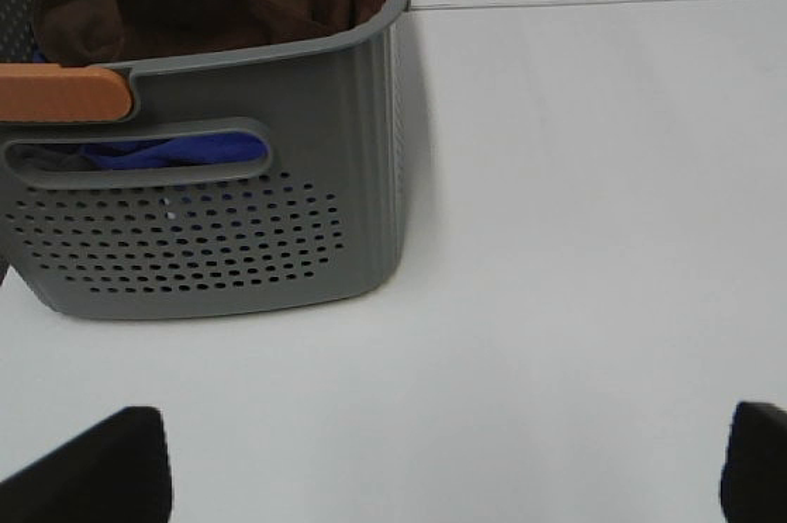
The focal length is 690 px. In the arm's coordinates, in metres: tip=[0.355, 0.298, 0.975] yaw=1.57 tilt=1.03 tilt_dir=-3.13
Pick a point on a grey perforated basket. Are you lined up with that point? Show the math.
Grey perforated basket: at (211, 231)
Where the gripper would land if lowered straight down: below the picture
Offset right in the picture ≈ -0.126 m
Offset up in the picture ≈ 0.200 m
Picture right, in the arm's axes = (cos(yaw), sin(yaw)) = (cos(1.57), sin(1.57)) = (0.001, 1.000)
Picture up, in the arm's axes = (-sin(yaw), cos(yaw)) = (-1.000, 0.001)
Move = offset right × picture right + offset up × picture up = -0.126 × (0.001, 1.000) + 0.200 × (-1.000, 0.001) = (-0.200, -0.126) m
Goal = tip + move = (0.355, 0.298) + (-0.200, -0.126) = (0.155, 0.172) m
Distance to move = √((-0.200)² + (-0.126)²) = 0.236 m
Lined up (within 0.02 m)? 0.236 ≥ 0.02, so no
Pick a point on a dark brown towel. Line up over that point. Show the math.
Dark brown towel: at (211, 0)
Where the gripper would land if lowered straight down: below the picture
Offset right in the picture ≈ -0.146 m
Offset up in the picture ≈ 0.354 m
Picture right, in the arm's axes = (cos(yaw), sin(yaw)) = (cos(1.57), sin(1.57)) = (0.001, 1.000)
Picture up, in the arm's axes = (-sin(yaw), cos(yaw)) = (-1.000, 0.001)
Move = offset right × picture right + offset up × picture up = -0.146 × (0.001, 1.000) + 0.354 × (-1.000, 0.001) = (-0.354, -0.146) m
Goal = tip + move = (0.355, 0.298) + (-0.354, -0.146) = (0.001, 0.152) m
Distance to move = √((-0.354)² + (-0.146)²) = 0.383 m
Lined up to begin with (within 0.02 m)? 0.383 ≥ 0.02, so no
